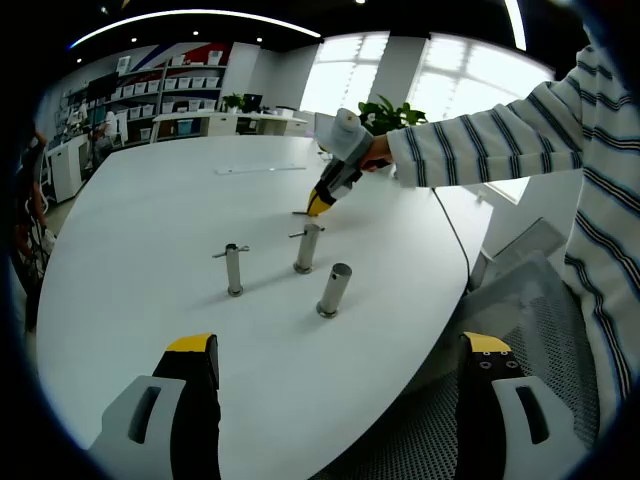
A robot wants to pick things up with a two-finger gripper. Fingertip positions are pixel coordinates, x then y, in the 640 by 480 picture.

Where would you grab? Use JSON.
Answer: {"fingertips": [[209, 262], [261, 276]]}

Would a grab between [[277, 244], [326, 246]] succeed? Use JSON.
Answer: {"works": true}

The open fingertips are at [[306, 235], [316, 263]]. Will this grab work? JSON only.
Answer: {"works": true}

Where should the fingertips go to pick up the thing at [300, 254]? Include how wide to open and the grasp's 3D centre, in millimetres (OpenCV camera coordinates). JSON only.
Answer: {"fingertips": [[281, 249], [324, 247]], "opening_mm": 58, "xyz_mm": [-38, 4, 262]}

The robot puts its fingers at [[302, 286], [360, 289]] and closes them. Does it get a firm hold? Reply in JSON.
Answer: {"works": true}

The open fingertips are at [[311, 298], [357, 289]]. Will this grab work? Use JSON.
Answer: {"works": true}

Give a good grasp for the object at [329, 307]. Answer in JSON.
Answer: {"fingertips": [[315, 283], [352, 297]]}

